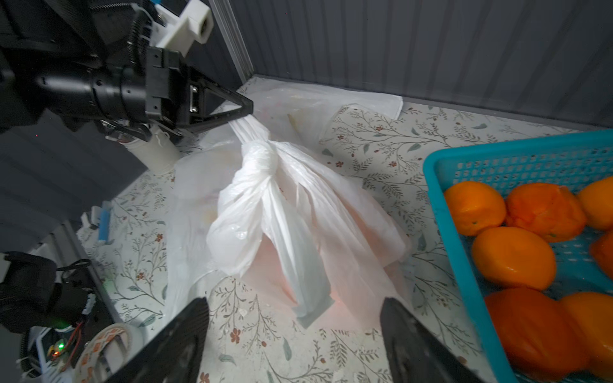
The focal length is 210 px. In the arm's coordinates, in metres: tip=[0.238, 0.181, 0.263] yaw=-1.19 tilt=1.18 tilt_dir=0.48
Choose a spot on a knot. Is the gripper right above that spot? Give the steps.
Knot: at (260, 160)
Going straight down, the gripper lands at: (340, 358)
Error right in the image ≈ -0.042 m
Error up in the image ≈ 0.122 m
Image right, in the arm's axes = (cos(yaw), sin(yaw)) = (cos(-1.19), sin(-1.19)) = (0.372, -0.928)
Image up, in the arm's axes = (-sin(yaw), cos(yaw)) = (0.928, 0.372)
Move = error right · image right + error up · image up = -0.042 · (0.372, -0.928) + 0.122 · (0.928, 0.372) = (0.098, 0.084) m
Target = tip + move = (0.238, 0.181) + (0.098, 0.084) = (0.336, 0.265) m
Length of the move = √(0.098² + 0.084²) = 0.129 m
Lined up (within 0.02 m)? 0.129 ≥ 0.02, so no
